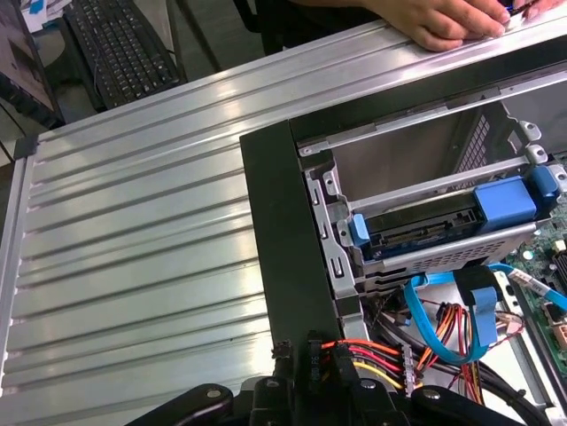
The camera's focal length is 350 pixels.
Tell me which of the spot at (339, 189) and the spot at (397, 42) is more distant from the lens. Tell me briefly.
The spot at (397, 42) lies farther out.
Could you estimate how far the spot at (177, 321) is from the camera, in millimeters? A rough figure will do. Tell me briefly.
Roughly 386 mm.
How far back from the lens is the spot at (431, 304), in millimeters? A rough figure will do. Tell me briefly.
319 mm, roughly.
